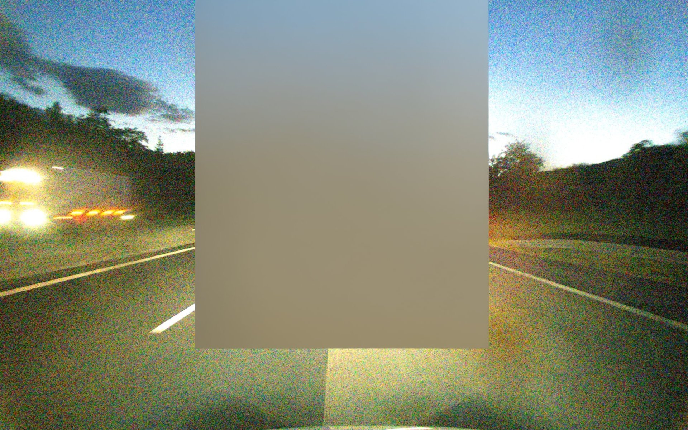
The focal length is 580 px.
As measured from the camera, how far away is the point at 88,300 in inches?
389

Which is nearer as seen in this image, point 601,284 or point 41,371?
point 41,371

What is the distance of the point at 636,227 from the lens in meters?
25.3

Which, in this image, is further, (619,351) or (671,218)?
(671,218)

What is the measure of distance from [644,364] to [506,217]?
38.7m

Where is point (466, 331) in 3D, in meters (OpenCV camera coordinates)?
(1.55, 1.52, 7.67)

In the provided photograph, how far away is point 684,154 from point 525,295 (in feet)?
49.0

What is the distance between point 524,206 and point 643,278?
3362 centimetres

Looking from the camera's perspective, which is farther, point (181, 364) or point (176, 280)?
point (176, 280)

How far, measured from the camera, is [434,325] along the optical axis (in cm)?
815

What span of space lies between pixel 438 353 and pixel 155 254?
15.7 m

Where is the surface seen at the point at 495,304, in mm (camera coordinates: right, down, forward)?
(2551, 1538, 10101)

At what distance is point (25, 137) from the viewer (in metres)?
54.6

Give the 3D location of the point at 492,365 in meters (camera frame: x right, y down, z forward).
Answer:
(1.47, 1.51, 5.95)

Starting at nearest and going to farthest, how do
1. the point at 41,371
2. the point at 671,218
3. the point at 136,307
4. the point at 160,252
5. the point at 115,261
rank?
the point at 41,371 < the point at 136,307 < the point at 115,261 < the point at 160,252 < the point at 671,218

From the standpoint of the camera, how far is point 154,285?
11971 mm

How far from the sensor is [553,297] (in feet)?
36.2

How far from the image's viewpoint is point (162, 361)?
6.00 meters

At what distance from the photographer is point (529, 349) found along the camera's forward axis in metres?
6.73

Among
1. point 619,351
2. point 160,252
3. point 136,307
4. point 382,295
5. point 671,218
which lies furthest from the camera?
point 671,218

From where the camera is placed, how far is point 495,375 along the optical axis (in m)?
5.55

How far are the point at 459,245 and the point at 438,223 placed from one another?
0.83 m

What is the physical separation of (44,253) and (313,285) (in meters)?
7.04
